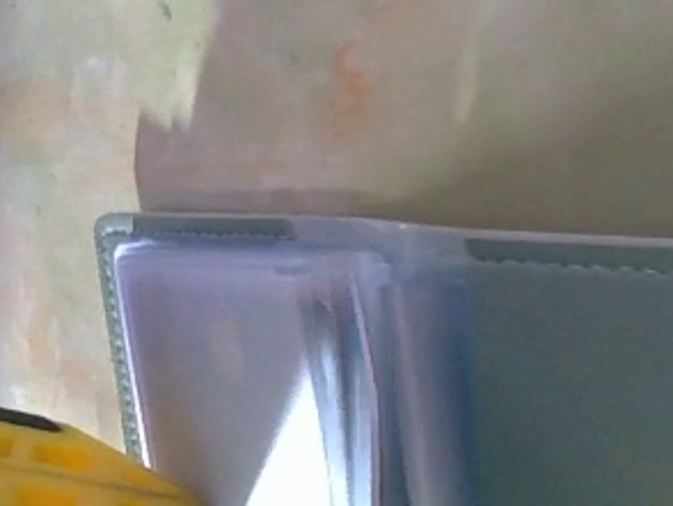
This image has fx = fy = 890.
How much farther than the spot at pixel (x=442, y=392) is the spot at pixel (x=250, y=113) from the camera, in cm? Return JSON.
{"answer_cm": 3.4}

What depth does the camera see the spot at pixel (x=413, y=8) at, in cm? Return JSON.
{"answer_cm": 12.1}

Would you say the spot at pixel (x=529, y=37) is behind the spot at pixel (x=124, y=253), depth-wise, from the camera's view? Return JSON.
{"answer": false}

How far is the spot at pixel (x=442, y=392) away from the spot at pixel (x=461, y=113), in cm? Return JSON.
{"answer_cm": 3.7}

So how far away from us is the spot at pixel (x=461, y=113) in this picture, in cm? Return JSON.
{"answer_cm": 11.7}

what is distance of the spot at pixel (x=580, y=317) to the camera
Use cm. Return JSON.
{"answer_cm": 10.4}

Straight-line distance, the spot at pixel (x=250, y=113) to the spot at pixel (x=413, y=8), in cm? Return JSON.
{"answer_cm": 4.0}

